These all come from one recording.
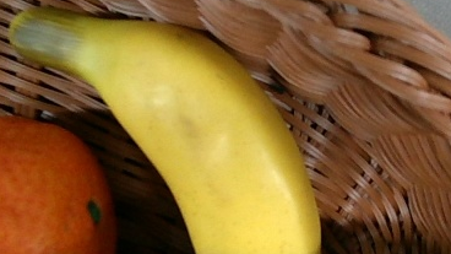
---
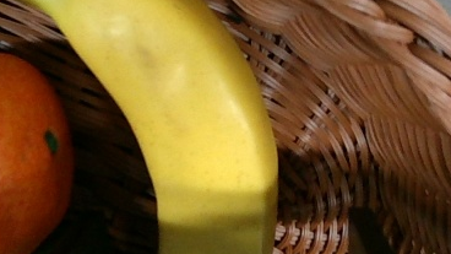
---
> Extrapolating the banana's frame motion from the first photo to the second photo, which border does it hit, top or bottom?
top
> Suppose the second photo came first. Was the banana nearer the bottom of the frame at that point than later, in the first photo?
no
